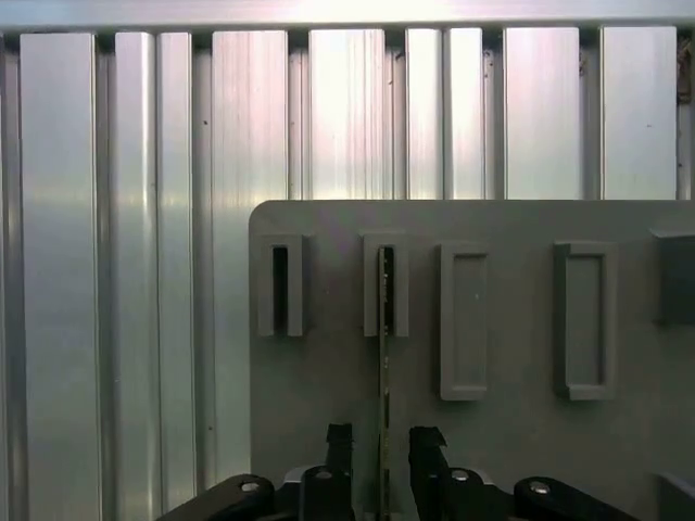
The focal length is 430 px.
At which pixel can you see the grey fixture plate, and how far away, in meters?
(327, 380), 0.170 meters

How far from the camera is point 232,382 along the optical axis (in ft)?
0.579

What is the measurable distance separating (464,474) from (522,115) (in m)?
0.138

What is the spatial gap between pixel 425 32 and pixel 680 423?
18.8 centimetres

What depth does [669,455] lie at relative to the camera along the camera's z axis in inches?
6.66

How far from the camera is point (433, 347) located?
16.8 cm

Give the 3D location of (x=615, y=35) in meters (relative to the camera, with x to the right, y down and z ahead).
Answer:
(0.109, -0.094, 0.173)

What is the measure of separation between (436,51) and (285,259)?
10.6 centimetres

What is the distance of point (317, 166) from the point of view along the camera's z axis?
175mm

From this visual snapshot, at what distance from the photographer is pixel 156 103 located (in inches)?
6.96

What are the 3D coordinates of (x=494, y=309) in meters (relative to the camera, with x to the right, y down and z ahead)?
(0.058, 0.017, 0.168)

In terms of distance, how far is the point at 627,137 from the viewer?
0.174m

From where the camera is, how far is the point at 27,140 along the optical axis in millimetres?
176

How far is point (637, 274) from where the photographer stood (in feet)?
0.551

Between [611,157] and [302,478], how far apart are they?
0.168 m
